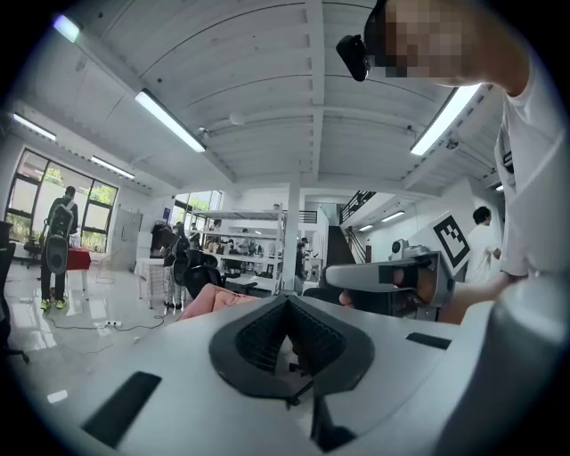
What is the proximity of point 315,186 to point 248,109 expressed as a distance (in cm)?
192.7

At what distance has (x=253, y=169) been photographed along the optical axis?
110.05 inches

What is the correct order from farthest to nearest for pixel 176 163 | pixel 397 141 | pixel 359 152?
1. pixel 176 163
2. pixel 359 152
3. pixel 397 141

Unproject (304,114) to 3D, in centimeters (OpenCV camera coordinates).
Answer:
(24.4, -146.8, 140.8)

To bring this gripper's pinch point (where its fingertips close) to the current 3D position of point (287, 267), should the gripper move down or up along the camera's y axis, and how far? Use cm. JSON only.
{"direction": "down", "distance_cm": 71.1}

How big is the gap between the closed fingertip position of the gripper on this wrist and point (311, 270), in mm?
4862

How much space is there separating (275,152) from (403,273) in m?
2.567

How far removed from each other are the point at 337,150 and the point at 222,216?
2.727 meters

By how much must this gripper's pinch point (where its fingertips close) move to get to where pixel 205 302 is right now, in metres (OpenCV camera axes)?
(-0.616, 0.508, 0.754)

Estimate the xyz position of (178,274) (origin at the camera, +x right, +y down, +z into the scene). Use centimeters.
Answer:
(-177.1, 76.6, 183.4)

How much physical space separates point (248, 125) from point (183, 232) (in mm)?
2097

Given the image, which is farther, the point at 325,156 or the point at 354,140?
the point at 325,156

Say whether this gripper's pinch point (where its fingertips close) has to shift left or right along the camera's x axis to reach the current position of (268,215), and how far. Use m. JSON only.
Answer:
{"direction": "left", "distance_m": 0.315}

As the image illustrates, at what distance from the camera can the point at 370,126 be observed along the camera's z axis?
1.378 metres

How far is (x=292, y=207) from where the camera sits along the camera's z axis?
276.1 cm

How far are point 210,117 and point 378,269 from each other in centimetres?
235.9

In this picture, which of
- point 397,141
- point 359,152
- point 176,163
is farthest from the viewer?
point 176,163

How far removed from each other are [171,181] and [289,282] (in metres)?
4.178

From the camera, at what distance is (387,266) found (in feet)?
0.357

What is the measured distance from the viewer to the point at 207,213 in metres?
2.673

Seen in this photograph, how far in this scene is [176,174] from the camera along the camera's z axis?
2891 mm

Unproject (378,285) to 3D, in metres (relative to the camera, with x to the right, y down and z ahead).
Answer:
(0.089, 0.054, 0.108)

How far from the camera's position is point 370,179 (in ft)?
8.420

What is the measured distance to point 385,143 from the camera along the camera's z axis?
1.604 meters

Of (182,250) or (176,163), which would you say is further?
(176,163)

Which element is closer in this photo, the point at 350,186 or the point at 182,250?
the point at 182,250

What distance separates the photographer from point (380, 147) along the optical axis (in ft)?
5.579
